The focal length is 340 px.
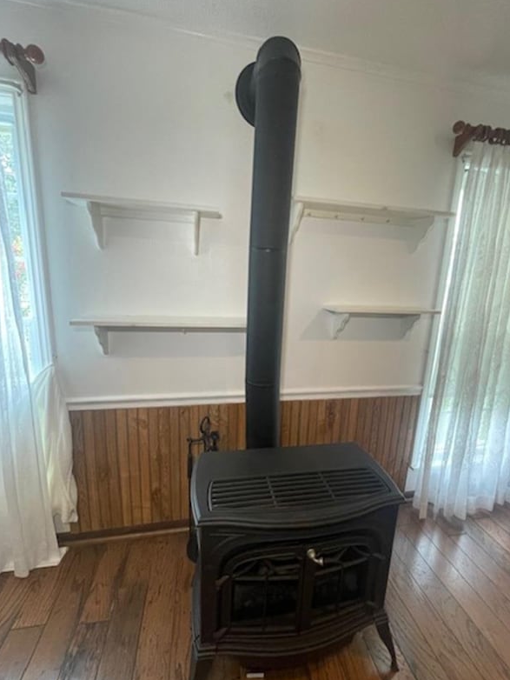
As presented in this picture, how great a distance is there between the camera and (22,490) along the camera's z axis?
5.12ft

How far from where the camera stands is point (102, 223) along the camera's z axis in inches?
60.8

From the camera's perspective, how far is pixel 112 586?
63.6 inches

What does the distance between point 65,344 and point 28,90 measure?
1.05m

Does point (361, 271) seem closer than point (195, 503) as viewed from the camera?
No

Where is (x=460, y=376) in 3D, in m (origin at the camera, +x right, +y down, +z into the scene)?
(1.18, 0.21, 1.96)

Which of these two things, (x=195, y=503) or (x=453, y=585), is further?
(x=453, y=585)

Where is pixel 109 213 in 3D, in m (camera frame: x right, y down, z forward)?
(-0.64, -0.56, 1.52)

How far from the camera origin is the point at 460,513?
208 centimetres

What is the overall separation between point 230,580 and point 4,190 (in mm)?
1653

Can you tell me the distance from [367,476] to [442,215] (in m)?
1.28

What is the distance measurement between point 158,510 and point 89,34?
7.35ft

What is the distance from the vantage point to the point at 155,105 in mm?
1502

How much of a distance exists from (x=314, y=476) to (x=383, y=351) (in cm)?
99

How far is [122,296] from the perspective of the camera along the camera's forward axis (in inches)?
64.4

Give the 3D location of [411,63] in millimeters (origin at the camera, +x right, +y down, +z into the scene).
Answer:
(740, -1307, 1603)

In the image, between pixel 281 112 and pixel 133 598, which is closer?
pixel 281 112

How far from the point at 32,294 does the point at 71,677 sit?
58.6 inches

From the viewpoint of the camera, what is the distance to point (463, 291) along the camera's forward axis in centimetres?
186

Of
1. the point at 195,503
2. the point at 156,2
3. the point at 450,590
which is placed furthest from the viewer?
the point at 450,590

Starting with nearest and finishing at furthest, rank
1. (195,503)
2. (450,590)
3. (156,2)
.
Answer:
(195,503) < (156,2) < (450,590)

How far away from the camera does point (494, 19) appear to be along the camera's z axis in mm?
1301

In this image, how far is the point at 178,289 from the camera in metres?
1.68
